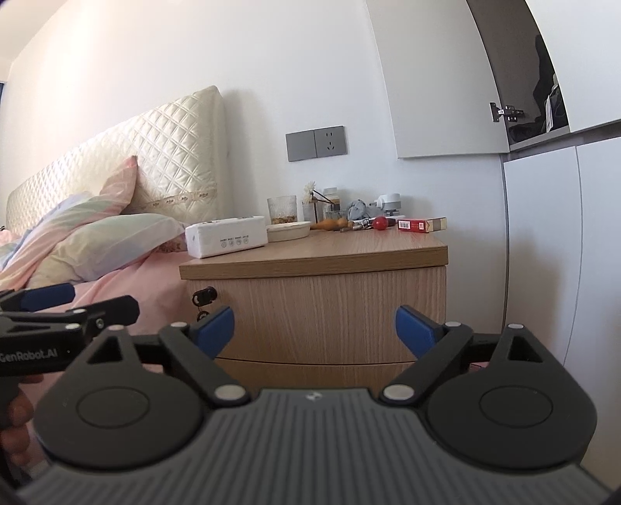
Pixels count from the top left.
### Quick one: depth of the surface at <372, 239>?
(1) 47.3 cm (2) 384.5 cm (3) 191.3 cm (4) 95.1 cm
(1)

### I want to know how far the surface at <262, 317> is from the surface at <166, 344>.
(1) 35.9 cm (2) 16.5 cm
(1)

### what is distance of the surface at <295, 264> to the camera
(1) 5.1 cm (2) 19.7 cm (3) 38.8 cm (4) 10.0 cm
(3)

